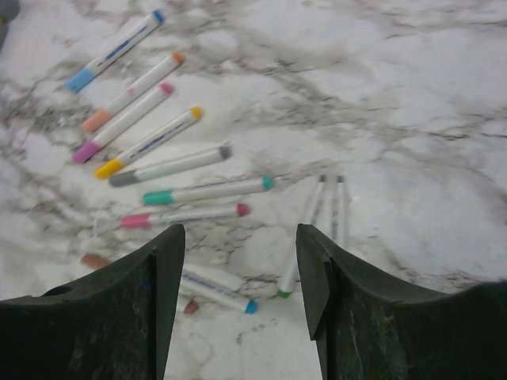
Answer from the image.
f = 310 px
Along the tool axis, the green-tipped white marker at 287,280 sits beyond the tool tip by 32 millimeters.
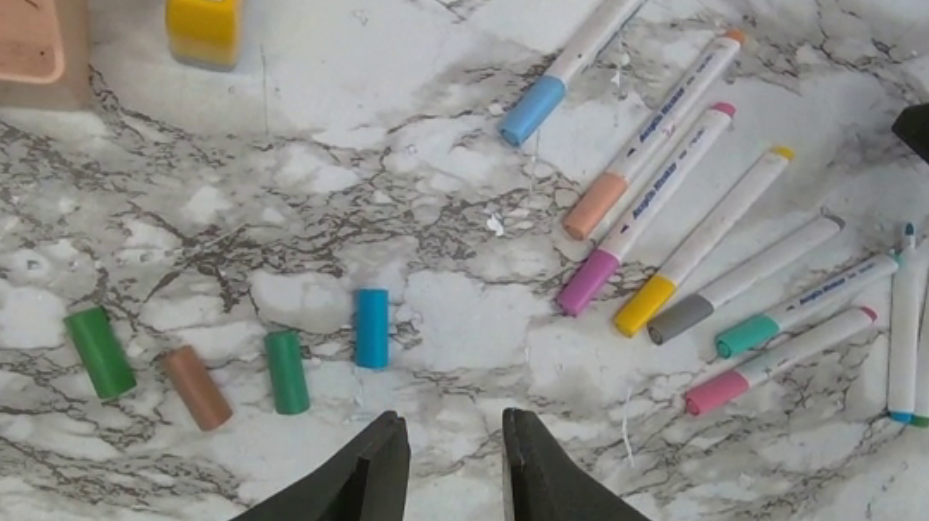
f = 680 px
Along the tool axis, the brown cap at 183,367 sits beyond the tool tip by 63 millimeters.
